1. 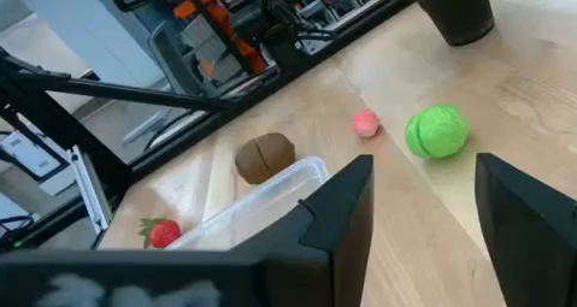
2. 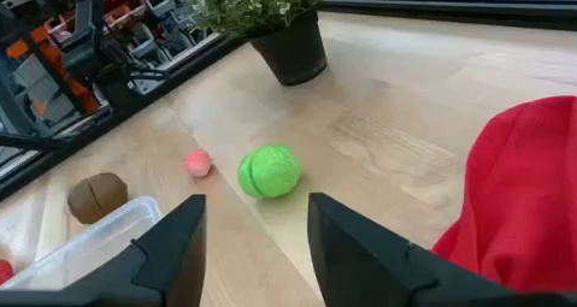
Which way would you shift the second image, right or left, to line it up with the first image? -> right
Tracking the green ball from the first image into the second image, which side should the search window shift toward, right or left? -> left
